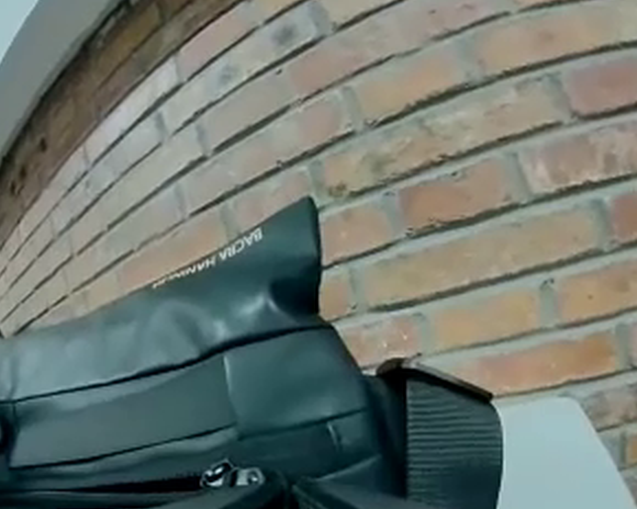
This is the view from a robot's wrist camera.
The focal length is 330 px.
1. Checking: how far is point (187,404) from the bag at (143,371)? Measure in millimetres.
36 millimetres
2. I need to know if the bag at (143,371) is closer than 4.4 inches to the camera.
no
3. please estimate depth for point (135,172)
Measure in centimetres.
45.5 centimetres
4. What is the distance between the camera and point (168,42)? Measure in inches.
16.4 inches
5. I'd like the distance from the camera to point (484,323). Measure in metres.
0.297 metres
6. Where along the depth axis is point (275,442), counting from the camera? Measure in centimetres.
11.8 centimetres
